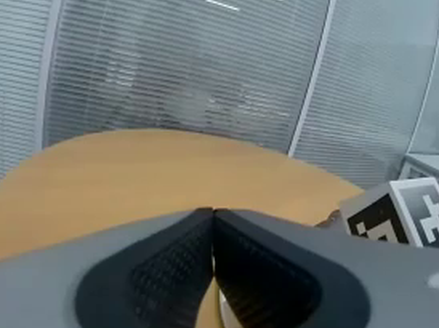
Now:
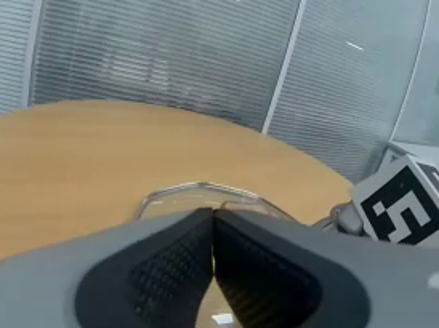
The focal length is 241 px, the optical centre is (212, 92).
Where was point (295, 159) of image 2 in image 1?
[332, 183]
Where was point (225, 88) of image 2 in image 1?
[250, 109]
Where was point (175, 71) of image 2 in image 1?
[200, 93]
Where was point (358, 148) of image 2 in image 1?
[375, 162]
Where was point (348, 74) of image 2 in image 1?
[367, 88]
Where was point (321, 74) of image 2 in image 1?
[342, 90]
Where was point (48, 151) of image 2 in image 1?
[91, 205]
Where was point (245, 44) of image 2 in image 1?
[271, 62]
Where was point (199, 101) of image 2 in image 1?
[222, 124]
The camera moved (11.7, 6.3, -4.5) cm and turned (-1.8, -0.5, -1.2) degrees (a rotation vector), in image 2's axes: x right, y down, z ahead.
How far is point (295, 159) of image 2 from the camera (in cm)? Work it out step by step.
Match in image 1: (332, 183)
Lens distortion: too large to triangulate
Estimated depth ~ 76.9 cm
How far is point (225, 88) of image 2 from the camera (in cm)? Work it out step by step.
Match in image 1: (250, 109)
Lens distortion: small
With the camera's turn undone = (250, 109) rotated by (1.8, 0.5, 1.2) degrees = (252, 102)
Shift in x = 252 - 225 = 27 px
Pixels from centre = 252 - 212 = 40 px
Depth = (focal length * move right - pixels from centre * move ahead) / shift = (241 * 11.7 - 40 * (-4.5)) / 27 = (2819.7 - (-180)) / 27 = 2999.7 / 27 = 111.1 cm
